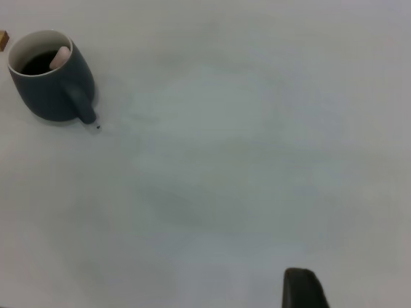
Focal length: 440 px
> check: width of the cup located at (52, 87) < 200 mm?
Yes
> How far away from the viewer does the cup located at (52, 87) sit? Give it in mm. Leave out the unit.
548
